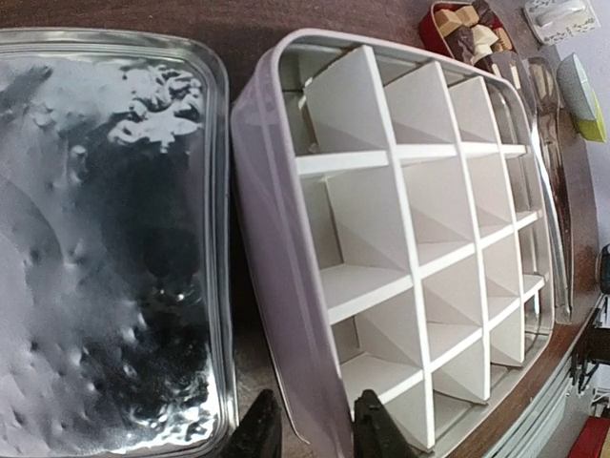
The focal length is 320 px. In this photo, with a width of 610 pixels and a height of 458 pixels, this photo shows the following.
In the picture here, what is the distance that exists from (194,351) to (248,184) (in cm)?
7.2

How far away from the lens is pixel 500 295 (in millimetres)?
165

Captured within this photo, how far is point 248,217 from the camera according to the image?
123 millimetres

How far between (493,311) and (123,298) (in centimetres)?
17.7

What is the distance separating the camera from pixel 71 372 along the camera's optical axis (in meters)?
0.095

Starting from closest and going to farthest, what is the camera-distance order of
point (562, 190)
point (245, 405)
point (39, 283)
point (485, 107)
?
point (39, 283) → point (245, 405) → point (485, 107) → point (562, 190)

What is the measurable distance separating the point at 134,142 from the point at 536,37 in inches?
24.09

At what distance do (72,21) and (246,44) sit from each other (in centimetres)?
8.8

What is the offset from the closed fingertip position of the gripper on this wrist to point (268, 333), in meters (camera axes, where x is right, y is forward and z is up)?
(-0.021, 0.042, 0.012)

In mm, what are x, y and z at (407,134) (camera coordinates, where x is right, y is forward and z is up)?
(47, 149, 52)

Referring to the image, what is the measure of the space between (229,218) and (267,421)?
0.085m

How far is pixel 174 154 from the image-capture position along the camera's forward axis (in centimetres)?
12.2

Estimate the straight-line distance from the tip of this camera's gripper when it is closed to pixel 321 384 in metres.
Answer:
0.007

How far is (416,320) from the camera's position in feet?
0.378

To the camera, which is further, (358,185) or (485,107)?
(485,107)

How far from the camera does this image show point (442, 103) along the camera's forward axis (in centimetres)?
13.2

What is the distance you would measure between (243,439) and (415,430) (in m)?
0.095

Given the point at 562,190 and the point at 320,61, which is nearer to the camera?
the point at 320,61

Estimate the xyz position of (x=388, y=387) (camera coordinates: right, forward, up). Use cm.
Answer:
(2.9, 11.1, -5.7)

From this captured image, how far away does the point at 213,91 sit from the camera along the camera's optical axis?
0.427 feet

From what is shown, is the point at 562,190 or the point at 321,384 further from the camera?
the point at 562,190

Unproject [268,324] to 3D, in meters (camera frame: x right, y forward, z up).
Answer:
(-0.019, 0.133, -0.037)

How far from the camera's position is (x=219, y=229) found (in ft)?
0.428

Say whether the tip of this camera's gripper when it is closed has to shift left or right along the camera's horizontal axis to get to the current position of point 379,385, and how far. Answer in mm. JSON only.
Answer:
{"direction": "right", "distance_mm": 25}

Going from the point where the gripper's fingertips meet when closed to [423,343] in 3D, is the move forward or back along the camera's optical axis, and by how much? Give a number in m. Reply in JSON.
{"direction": "forward", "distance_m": 0.023}

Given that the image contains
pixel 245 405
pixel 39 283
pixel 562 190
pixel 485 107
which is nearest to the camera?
pixel 39 283

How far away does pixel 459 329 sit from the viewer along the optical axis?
14.2cm
